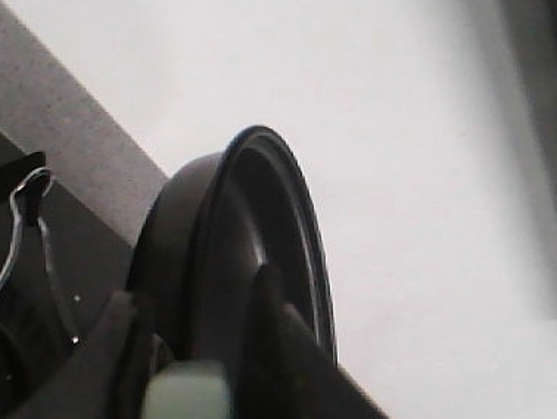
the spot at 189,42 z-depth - 48.9 cm
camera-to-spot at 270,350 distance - 10.7 cm
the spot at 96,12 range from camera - 46.5 cm
